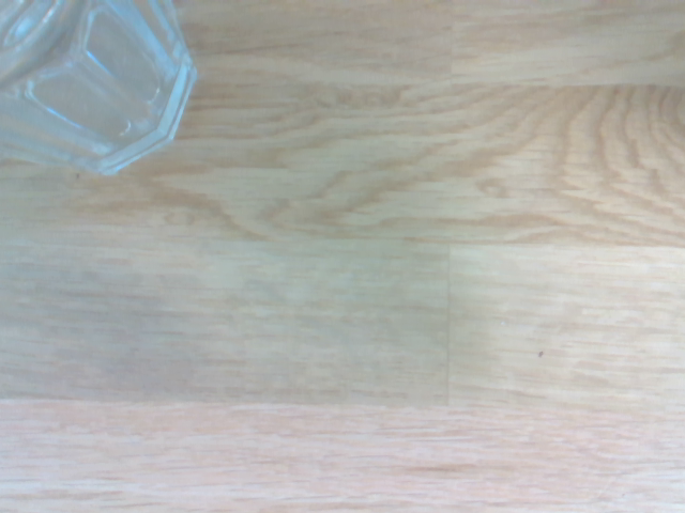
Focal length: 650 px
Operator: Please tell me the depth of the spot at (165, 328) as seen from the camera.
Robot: approx. 0.204 m
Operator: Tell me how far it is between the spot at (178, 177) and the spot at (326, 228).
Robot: approx. 0.050 m
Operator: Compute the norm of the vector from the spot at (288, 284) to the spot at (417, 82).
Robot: approx. 0.076 m
